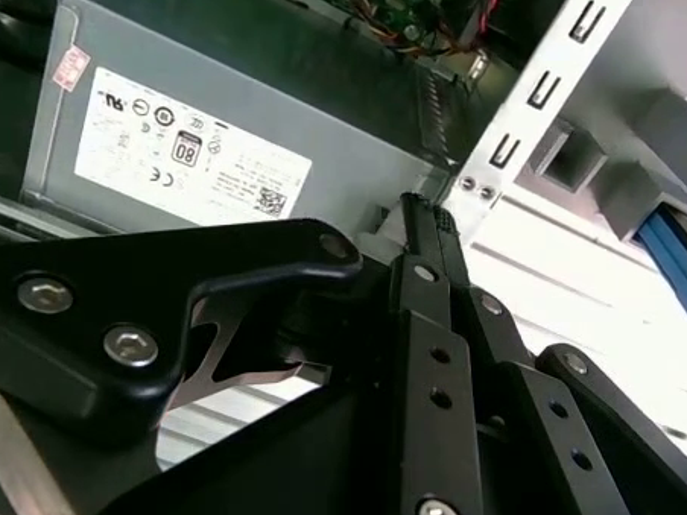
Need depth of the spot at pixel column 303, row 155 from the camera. 0.212m
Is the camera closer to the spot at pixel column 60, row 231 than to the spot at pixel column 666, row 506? No
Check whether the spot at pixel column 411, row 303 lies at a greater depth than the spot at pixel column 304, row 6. No
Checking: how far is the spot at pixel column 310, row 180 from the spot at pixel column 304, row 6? 0.157m
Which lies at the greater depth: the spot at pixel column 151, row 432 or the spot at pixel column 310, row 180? The spot at pixel column 310, row 180
